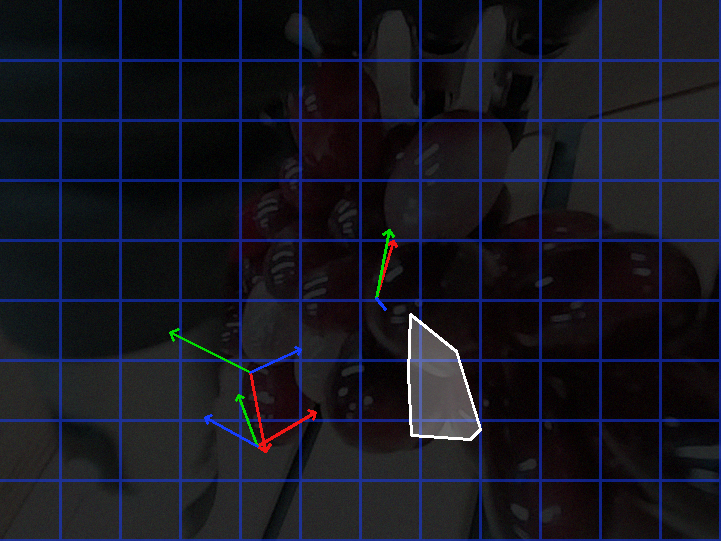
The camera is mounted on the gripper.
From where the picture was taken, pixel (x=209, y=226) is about 5.8 cm away.
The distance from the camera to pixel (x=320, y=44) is 11.9 cm.
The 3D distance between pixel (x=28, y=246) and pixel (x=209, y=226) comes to 1.8 cm.
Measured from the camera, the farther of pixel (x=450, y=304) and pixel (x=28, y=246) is pixel (x=450, y=304).
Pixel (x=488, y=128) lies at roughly 10.7 cm from the camera.
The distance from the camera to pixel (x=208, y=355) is 7.0 cm.
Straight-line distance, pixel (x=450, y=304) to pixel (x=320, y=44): 7.5 cm.
